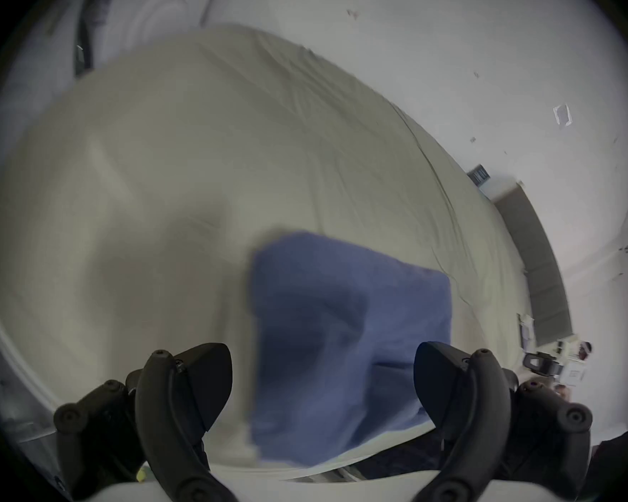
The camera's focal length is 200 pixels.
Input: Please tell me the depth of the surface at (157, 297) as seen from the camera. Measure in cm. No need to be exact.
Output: 12 centimeters.
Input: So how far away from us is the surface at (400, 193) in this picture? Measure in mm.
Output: 326 millimeters.
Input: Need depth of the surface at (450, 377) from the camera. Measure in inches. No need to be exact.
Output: 2 inches.
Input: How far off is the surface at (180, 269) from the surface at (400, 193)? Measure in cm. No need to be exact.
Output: 34 centimeters.
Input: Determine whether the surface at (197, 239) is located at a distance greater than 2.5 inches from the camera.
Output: Yes.
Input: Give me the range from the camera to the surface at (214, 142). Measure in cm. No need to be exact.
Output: 19 centimeters.
